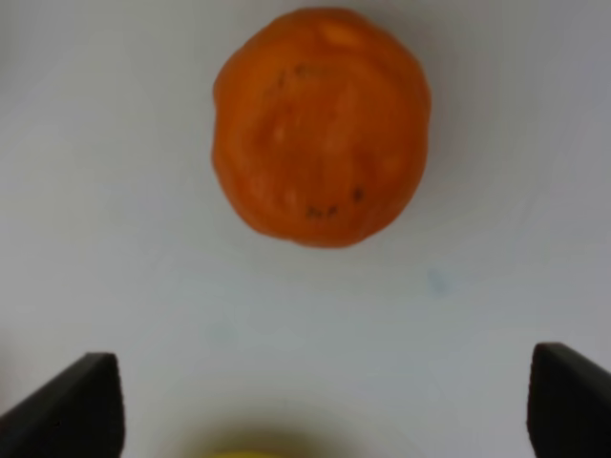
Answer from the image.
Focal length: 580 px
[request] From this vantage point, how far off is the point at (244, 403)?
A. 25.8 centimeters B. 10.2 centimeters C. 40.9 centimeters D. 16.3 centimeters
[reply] A.
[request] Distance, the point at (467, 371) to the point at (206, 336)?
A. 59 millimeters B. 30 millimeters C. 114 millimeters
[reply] C.
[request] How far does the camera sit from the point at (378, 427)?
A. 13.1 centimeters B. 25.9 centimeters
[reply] B.
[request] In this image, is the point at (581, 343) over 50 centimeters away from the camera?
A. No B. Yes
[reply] A.
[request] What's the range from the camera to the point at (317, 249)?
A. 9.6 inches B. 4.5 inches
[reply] A.
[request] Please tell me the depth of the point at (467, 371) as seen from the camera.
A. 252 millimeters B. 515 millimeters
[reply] A.
